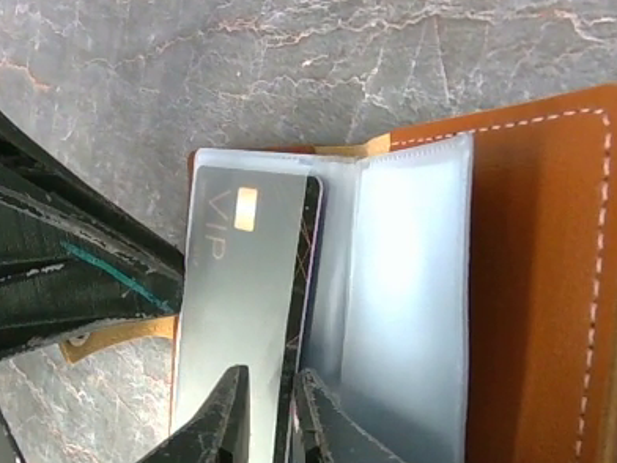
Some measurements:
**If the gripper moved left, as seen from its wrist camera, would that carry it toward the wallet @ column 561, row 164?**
No.

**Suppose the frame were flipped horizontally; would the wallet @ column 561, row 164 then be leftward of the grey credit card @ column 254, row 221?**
Yes.

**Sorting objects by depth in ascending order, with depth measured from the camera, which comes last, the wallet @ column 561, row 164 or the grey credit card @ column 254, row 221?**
The grey credit card.

